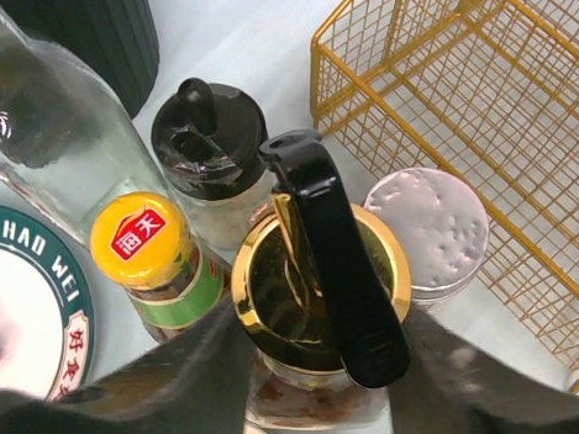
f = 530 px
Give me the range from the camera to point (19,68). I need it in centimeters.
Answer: approx. 18.3 centimeters
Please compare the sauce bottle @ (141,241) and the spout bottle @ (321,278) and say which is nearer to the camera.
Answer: the spout bottle
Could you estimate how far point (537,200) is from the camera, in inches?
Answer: approx. 15.0 inches
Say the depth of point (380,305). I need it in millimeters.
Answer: approx. 94 millimeters
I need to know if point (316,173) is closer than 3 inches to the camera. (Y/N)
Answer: N
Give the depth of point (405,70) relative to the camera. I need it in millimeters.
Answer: approx. 411 millimeters
